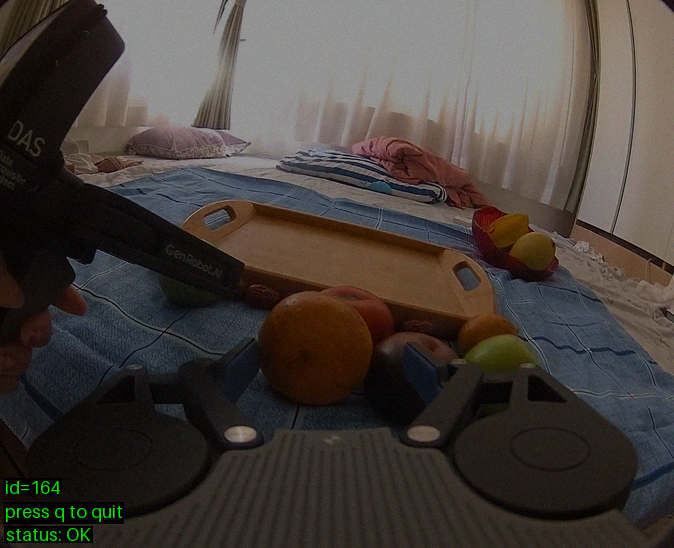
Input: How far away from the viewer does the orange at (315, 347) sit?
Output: Around 6.2 inches
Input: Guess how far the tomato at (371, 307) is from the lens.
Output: Around 8.9 inches
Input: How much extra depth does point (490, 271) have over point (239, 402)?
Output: Around 13.1 inches
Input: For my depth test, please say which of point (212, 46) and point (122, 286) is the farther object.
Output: Point (212, 46)
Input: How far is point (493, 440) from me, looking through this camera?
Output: Around 2.0 inches
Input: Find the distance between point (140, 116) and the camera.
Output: Around 46.8 inches
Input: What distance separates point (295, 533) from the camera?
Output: Around 1.3 inches
